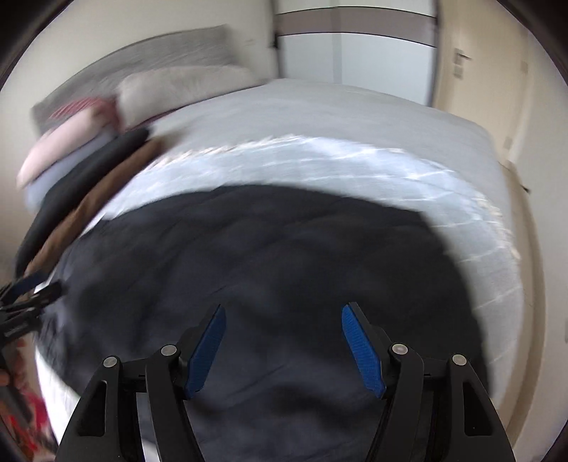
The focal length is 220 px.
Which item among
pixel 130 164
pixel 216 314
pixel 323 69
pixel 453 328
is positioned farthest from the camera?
pixel 323 69

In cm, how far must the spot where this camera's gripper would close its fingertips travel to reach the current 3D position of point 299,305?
1.9

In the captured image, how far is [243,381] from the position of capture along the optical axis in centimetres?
12.0

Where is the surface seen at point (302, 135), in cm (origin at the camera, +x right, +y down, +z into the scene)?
(4.0, -29.7, 50.6)

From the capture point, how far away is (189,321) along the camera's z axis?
145 millimetres

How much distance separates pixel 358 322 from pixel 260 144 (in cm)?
48.5

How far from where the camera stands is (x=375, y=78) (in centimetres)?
134.4

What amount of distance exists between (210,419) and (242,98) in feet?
3.816

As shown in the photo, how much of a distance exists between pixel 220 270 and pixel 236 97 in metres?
1.126

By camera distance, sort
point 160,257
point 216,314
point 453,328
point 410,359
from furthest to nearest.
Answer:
1. point 160,257
2. point 453,328
3. point 216,314
4. point 410,359

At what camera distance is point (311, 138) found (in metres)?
0.455

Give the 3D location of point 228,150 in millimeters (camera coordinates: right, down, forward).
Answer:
(-141, -242, 475)

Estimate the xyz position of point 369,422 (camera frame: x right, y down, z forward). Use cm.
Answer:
(5.3, 11.0, 10.0)

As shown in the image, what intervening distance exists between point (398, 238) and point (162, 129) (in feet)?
3.246

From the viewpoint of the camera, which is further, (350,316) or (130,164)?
(130,164)

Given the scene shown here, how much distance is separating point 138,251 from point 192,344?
7.22 inches

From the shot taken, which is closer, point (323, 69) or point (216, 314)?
point (216, 314)

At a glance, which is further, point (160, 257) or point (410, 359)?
point (160, 257)

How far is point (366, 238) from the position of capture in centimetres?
18.9

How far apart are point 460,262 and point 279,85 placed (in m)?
1.326

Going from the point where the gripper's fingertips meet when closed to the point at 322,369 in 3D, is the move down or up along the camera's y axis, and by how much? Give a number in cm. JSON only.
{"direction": "down", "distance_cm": 3.8}

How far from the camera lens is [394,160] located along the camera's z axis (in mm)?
374

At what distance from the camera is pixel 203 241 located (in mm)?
197

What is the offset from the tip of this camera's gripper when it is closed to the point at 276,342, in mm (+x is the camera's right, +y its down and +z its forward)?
(-8, 23, 4)

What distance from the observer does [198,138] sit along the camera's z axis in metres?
0.583

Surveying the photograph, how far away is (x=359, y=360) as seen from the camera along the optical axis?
0.268 ft

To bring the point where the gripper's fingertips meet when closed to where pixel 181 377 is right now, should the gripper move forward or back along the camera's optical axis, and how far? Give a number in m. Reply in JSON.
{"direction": "back", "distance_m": 0.069}
